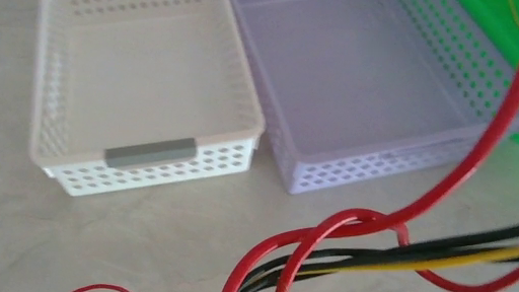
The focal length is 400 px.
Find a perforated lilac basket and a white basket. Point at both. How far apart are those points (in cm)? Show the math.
Perforated lilac basket: at (380, 80), depth ≈ 49.1 cm
White basket: at (146, 100), depth ≈ 47.4 cm
Offset across the image ≈ 28.8 cm
Depth offset = 49.1 - 47.4 = 1.7 cm
Total distance = sqrt(offset across the image^2 + depth offset^2) = sqrt(28.8^2 + 1.7^2) = 28.9 cm
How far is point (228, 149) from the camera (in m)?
0.373
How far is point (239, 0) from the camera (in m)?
0.555
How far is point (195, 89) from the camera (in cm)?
48.1
